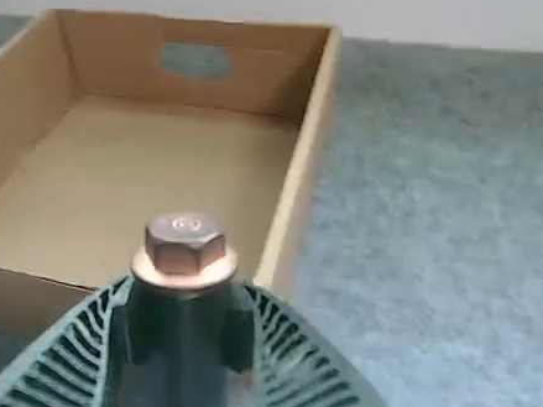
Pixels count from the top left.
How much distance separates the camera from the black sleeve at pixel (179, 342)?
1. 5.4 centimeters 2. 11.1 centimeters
2
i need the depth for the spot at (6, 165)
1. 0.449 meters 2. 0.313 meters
2
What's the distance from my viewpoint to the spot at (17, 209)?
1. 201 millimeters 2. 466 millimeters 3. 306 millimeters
3
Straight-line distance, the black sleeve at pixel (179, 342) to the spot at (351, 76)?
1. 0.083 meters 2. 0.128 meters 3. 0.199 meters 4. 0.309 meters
4
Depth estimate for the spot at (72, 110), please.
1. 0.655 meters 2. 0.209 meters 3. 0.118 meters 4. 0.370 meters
4
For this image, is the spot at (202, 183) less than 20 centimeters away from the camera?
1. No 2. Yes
1
